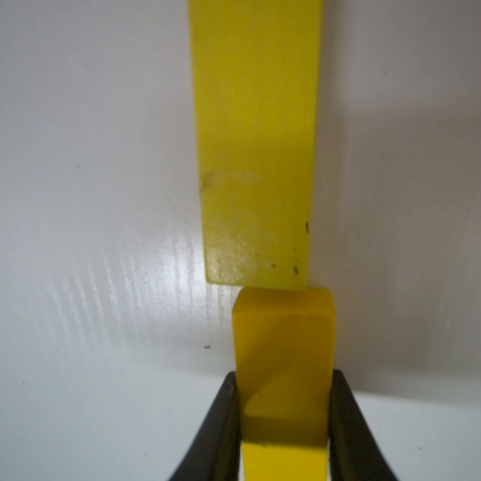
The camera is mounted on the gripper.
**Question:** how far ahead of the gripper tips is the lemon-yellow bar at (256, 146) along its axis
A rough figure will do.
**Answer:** around 8 mm

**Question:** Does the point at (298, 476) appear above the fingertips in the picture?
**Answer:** no

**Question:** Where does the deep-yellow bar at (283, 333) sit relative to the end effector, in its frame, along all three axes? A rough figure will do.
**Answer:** right by 0 mm, up by 30 mm, back by 5 mm

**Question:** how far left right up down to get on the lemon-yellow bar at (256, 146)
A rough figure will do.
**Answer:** left by 7 mm, up by 76 mm

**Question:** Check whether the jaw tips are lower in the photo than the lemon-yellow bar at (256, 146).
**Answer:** yes

